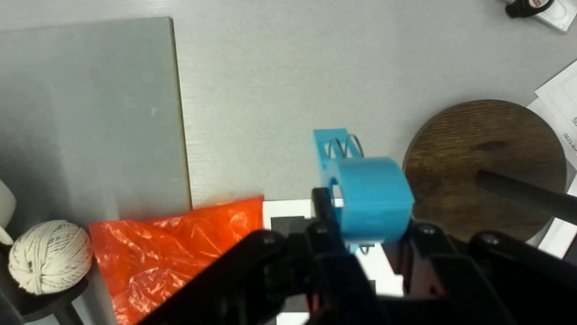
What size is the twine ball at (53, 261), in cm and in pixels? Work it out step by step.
Actual size ~ 7.5 cm
Opposite edges: (33, 227), (69, 287)
Size in the image = sqrt((69 - 33)**2 + (287 - 227)**2) = 70 px
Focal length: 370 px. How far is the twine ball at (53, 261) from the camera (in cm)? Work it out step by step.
Distance from the camera = focal length * actual size / size in the image = 370 * 7.5 / 70 = 39.6 cm
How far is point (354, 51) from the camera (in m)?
0.40
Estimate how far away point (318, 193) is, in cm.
16.1
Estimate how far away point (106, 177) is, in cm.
44.1
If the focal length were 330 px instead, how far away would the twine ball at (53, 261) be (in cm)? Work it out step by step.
Distance from the camera = focal length * actual size / size in the image = 330 * 7.5 / 70 = 35.4 cm
